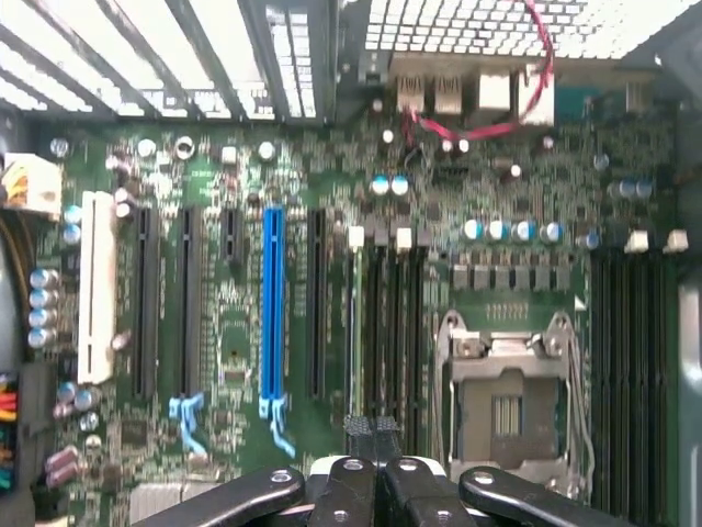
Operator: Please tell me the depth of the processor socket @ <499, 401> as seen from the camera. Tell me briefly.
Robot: I'd estimate 8.4 in.
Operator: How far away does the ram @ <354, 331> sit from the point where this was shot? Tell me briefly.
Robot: I'd estimate 7.4 in.
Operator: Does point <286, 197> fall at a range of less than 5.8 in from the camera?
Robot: No
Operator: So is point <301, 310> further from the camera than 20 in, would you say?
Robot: No
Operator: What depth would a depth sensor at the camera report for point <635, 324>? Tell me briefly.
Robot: About 8.6 in from the camera.
